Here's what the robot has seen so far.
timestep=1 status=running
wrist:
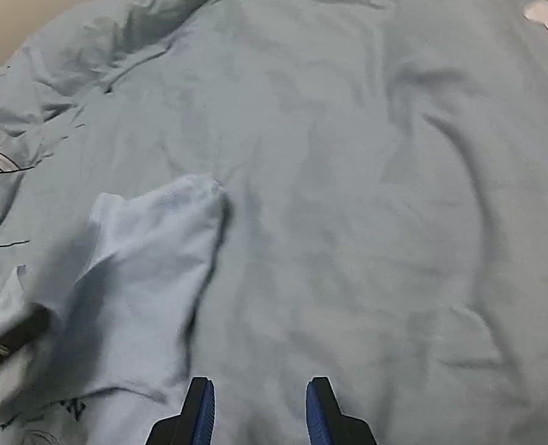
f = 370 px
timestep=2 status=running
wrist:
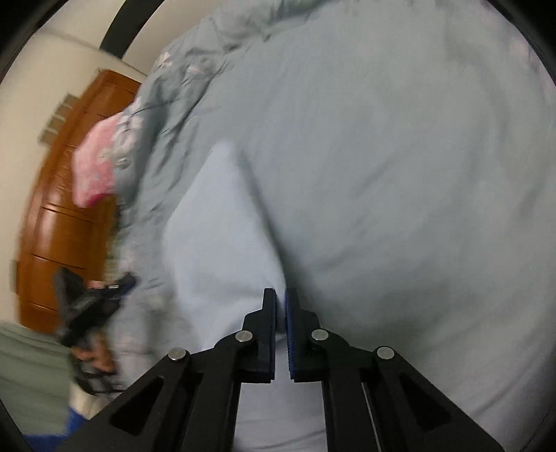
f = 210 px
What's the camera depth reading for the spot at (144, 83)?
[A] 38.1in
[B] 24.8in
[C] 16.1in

[C]

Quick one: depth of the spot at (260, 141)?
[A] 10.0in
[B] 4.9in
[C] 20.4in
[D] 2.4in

[A]

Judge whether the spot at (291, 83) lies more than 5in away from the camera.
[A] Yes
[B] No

[A]

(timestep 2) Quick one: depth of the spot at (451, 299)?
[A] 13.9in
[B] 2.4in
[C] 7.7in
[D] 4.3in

[D]

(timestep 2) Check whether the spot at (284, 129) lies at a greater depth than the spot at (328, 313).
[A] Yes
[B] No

[A]

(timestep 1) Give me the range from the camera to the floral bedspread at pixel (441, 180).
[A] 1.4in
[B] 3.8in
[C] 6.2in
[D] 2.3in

[C]

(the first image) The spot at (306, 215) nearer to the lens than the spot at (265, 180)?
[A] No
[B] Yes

[B]

